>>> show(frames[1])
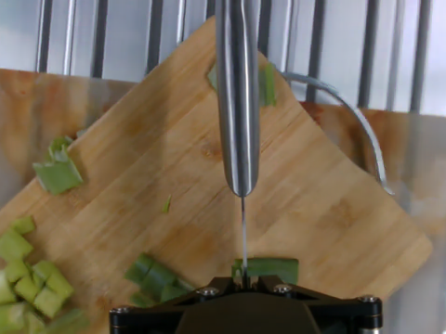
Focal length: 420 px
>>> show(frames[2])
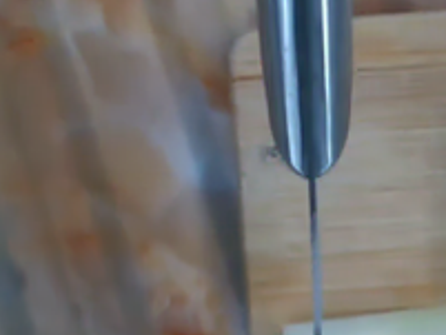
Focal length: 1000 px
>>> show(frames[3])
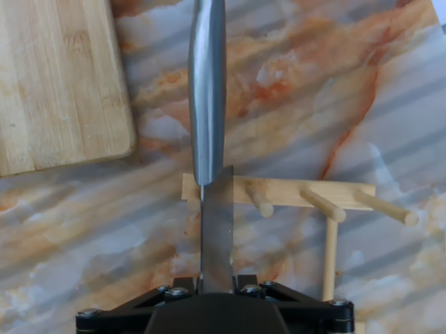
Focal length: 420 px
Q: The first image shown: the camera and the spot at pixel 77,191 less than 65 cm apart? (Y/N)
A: Y
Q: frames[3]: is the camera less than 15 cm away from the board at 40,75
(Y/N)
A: N
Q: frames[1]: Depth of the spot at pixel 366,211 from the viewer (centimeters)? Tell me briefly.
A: I'd say 30.2 cm.
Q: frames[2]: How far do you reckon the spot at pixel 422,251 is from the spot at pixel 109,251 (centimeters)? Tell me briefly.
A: Looks like 10.9 cm.
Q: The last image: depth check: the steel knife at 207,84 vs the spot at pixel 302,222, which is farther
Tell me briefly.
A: The spot at pixel 302,222, I'd say.
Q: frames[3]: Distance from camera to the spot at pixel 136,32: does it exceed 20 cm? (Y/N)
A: Y
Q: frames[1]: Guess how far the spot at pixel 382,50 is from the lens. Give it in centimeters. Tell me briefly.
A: 31.6 cm from the camera.
